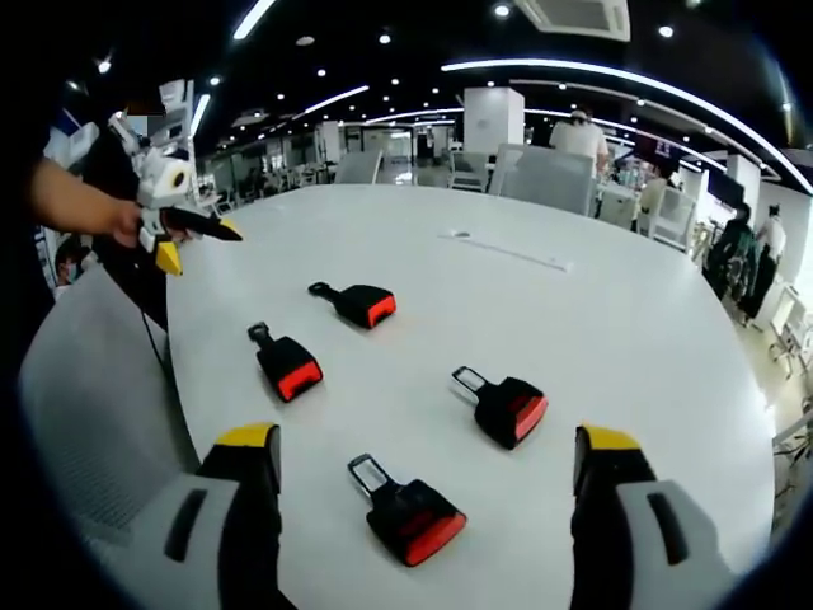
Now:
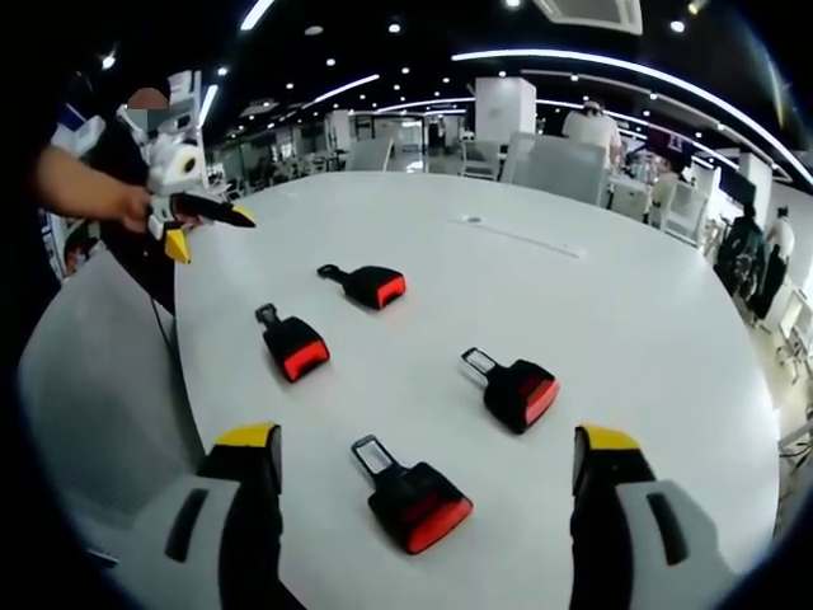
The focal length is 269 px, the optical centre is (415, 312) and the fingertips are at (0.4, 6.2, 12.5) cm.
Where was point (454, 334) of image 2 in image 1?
[445, 351]
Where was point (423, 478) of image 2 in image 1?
[418, 494]
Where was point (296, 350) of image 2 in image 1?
[290, 370]
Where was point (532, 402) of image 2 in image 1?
[522, 418]
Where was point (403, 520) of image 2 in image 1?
[400, 535]
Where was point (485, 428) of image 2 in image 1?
[477, 445]
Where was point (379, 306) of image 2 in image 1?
[370, 326]
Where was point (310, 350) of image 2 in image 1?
[304, 371]
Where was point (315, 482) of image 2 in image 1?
[314, 498]
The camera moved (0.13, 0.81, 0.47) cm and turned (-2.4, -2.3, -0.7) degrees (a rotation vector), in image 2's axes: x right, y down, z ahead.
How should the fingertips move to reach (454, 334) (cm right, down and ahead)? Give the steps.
Same point in image 1: (445, 351)
Lens distortion: small
Without the rotation = (445, 351) rotated by (2.4, 2.3, 0.7) degrees = (455, 340)
Parallax in y = 340 - 334 = 6 px, too small to triangulate
Depth by eye ≈ 27.2 cm
Right of the camera = (x - centre x) · depth / focal length = (454 - 415) · 27.2 / 269 = 3.9 cm
Down from the camera = (y - centre y) · depth / focal length = (334 - 312) · 27.2 / 269 = 2.2 cm
From the fingertips = (right, down, depth) - fingertips = (3.9, 2.2, 27.2) - (0.4, 6.2, 12.5) = (3.5, -4.0, 14.7) cm
Between the fingers? no
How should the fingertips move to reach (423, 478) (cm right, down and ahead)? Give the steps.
Same point in image 1: (418, 494)
Lens distortion: too large to triangulate
Depth by eye ≈ 13.6 cm
Right of the camera ≈ 0.5 cm
Down from the camera ≈ 9.7 cm
From the fingertips = (right, down, depth) - fingertips = (0.5, 9.7, 13.6) - (0.4, 6.2, 12.5) = (0.1, 3.5, 1.1) cm
Between the fingers? no
